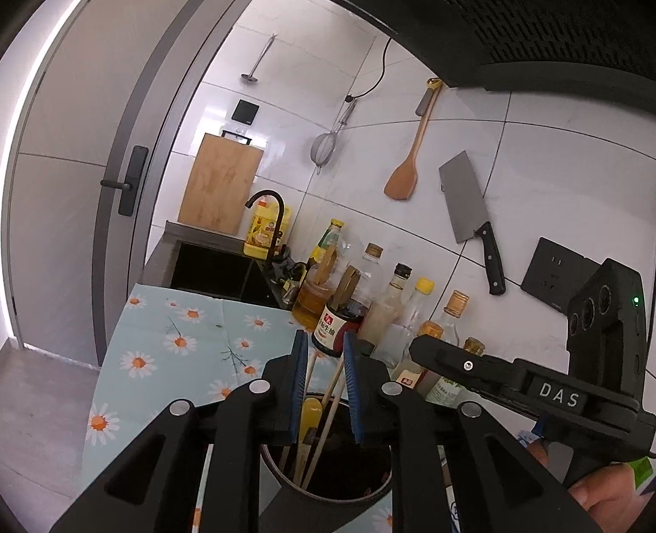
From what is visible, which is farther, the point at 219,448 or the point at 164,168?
the point at 164,168

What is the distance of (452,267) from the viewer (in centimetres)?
45.0

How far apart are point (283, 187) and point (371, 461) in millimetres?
1036

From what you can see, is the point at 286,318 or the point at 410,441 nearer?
the point at 410,441

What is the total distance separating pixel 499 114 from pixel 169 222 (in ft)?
3.64

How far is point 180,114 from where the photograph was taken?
0.75m

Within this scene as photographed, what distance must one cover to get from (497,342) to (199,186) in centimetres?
102.6

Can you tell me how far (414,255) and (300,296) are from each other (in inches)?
11.87

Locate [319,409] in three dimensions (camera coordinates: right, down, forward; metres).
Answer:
(-0.006, 0.113, 0.184)

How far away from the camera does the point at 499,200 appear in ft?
1.25

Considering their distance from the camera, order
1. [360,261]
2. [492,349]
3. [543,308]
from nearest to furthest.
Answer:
[543,308] < [492,349] < [360,261]

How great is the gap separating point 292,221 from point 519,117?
3.087 ft

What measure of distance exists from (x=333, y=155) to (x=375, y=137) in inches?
9.95

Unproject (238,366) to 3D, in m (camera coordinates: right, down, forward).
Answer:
(-0.154, 0.171, 0.409)

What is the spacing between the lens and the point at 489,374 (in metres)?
0.10

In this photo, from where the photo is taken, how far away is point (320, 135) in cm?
94.2

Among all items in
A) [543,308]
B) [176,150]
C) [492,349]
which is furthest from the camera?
[176,150]

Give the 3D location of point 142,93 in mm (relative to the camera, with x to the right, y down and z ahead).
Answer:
(-716, -679, 649)

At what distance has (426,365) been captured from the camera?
137 mm

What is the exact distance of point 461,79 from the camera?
0.43 m

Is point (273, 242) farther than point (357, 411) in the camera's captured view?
Yes

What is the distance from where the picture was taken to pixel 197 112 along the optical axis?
77.9cm

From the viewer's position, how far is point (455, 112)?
0.49m
